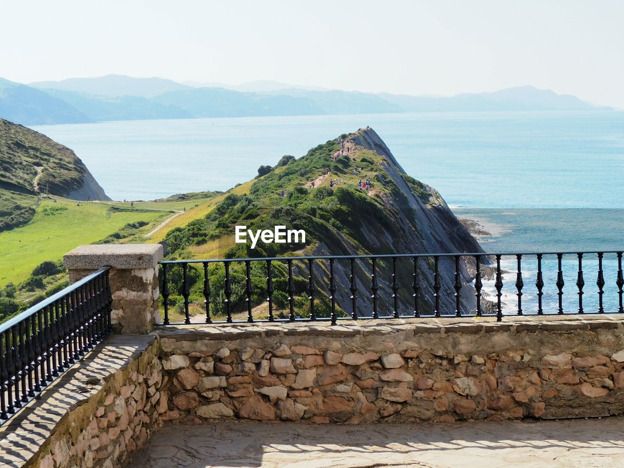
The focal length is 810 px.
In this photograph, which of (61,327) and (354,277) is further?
(354,277)

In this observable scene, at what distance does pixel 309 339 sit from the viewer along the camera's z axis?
7.65m

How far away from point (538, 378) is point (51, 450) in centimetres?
463

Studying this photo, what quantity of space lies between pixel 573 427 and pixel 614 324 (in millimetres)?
1040

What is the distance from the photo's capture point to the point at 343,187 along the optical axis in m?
36.2

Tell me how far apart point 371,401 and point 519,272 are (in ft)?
6.64

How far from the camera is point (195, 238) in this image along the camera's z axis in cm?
2914

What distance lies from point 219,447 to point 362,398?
1462mm

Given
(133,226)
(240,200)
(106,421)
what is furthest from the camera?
(133,226)

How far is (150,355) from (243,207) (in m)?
27.5

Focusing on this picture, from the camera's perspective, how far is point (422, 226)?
153 ft

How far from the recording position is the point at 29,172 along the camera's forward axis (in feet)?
245

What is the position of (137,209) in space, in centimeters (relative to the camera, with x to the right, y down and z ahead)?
(-1424, -201, 6606)

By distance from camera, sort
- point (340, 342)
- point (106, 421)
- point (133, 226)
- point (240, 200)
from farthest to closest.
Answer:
1. point (133, 226)
2. point (240, 200)
3. point (340, 342)
4. point (106, 421)

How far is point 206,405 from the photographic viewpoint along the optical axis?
306 inches

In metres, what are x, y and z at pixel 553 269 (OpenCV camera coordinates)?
(13.72, 2.01, 46.03)

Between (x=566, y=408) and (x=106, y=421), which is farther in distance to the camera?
(x=566, y=408)

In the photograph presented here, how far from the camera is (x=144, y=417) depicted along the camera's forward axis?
23.9ft

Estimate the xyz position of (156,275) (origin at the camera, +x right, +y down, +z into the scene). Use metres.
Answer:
(-1.51, 0.40, 7.85)

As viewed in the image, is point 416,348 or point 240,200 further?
point 240,200

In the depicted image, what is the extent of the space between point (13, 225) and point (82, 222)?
4719mm

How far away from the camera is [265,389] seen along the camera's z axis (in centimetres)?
771

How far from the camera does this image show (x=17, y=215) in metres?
59.5
